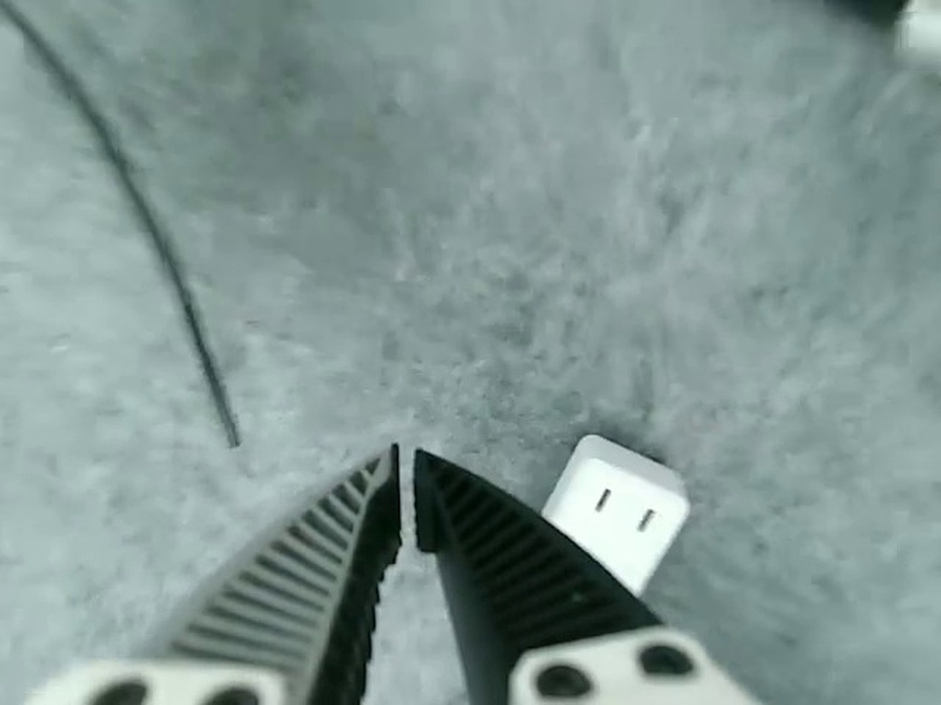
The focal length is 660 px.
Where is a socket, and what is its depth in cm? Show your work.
Position in the image: (618, 507)
Edges: (561, 476), (670, 543)
Apparent size = √((670 - 561)² + (543 - 476)²) = 128 px
Real size ≈ 3.1 cm
Distance from the camera = focal length × real size / apparent size = 660 × 3.1 / 128 = 16.0 cm
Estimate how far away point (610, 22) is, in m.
0.145
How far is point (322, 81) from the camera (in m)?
0.156
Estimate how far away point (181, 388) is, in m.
0.191
